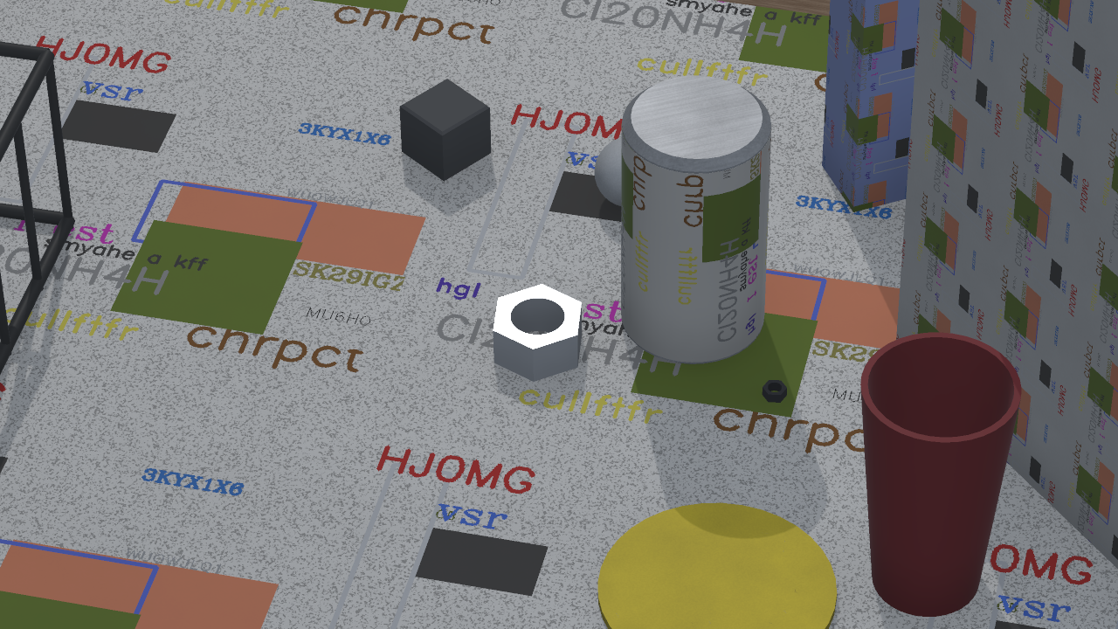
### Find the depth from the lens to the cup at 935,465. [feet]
5.1

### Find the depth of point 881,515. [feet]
5.2

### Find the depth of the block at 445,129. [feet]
6.0

